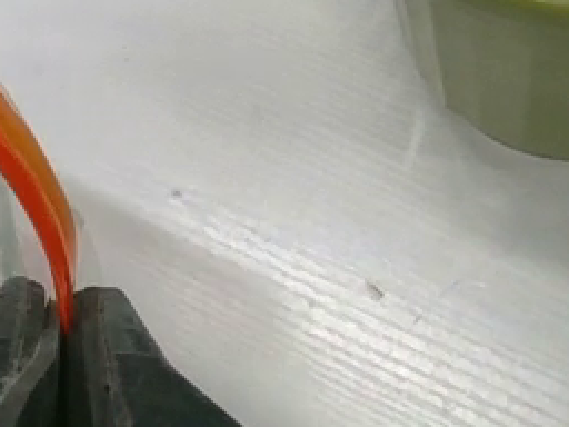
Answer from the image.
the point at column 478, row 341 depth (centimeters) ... 37.1
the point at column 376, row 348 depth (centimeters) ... 37.6
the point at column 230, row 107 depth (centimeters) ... 41.4
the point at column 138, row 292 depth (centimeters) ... 39.7
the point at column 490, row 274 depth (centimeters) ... 37.8
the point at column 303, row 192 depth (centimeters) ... 39.9
